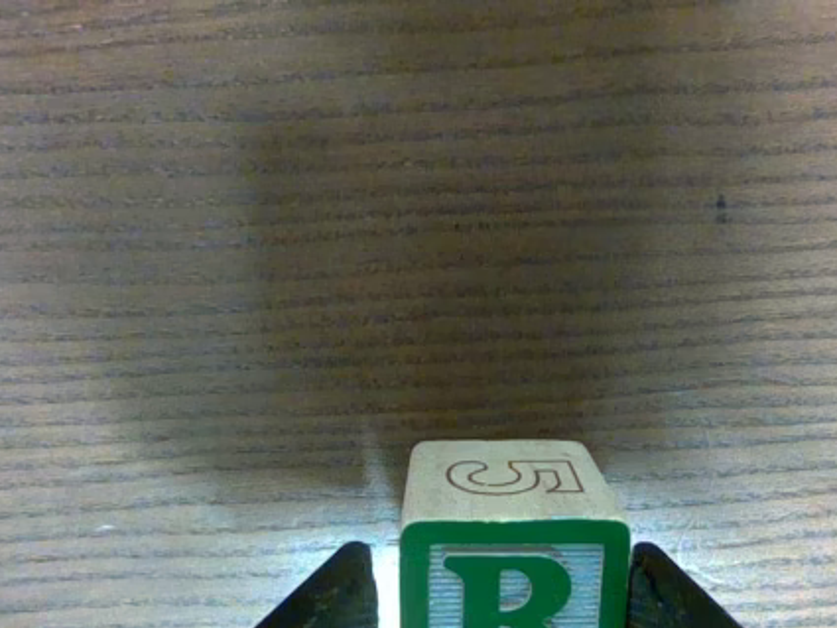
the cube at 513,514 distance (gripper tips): 19 mm
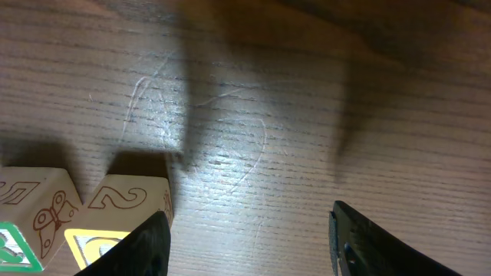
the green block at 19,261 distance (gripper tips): 87 mm
